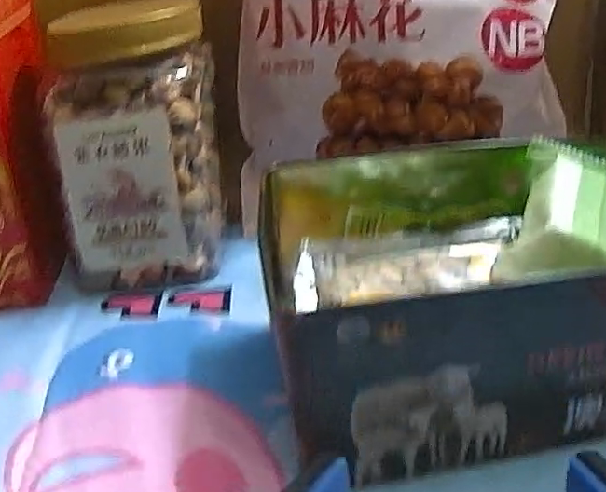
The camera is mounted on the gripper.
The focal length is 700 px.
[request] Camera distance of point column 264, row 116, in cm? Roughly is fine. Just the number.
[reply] 42
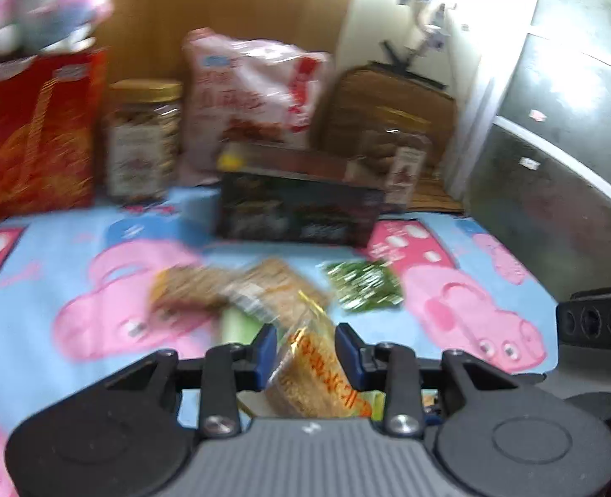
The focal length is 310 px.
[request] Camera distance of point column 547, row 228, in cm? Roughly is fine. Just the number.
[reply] 54
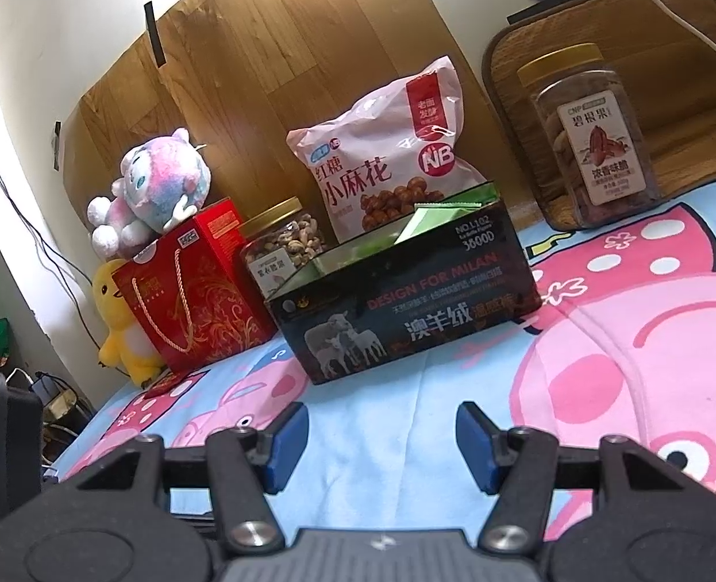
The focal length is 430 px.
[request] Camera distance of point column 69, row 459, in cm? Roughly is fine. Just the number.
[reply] 51
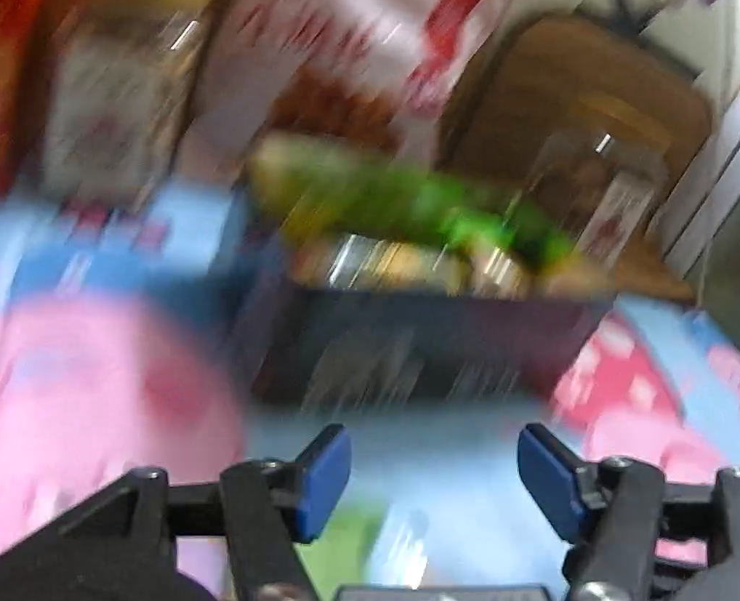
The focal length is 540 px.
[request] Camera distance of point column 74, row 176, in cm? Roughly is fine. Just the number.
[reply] 30
